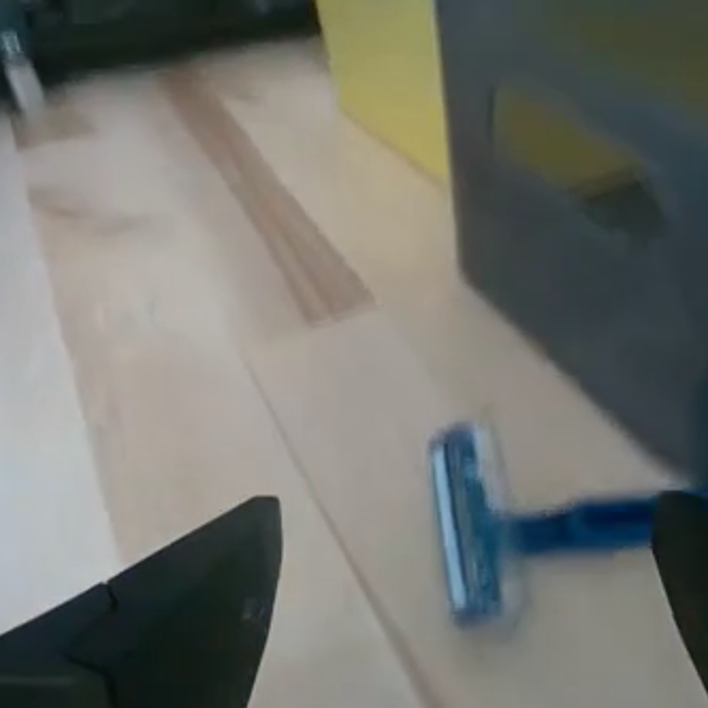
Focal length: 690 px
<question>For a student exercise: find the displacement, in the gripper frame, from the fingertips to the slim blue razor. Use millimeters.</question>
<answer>30 right, 25 down and 37 forward</answer>
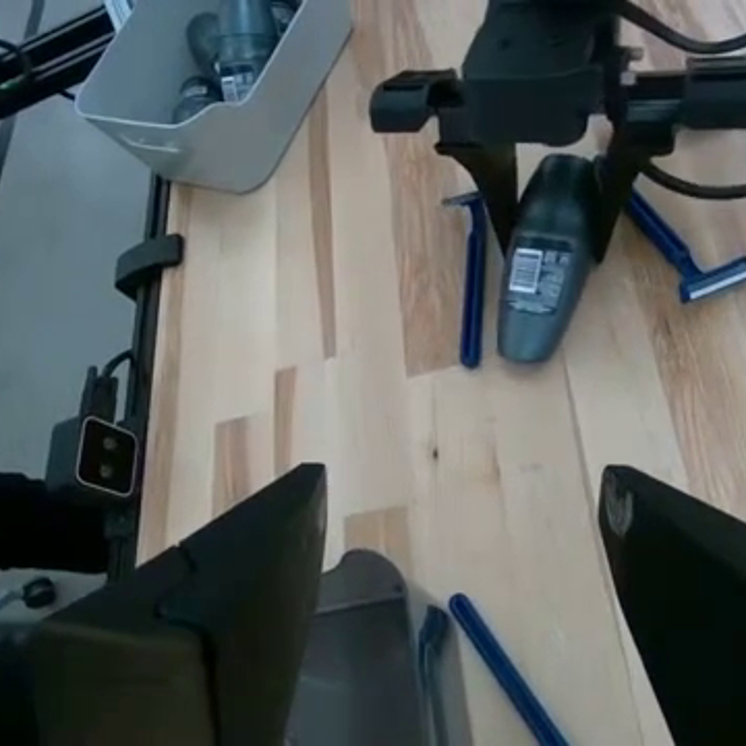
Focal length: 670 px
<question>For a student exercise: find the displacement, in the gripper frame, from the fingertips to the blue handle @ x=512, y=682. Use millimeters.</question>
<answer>39 right, 180 down and 139 forward</answer>
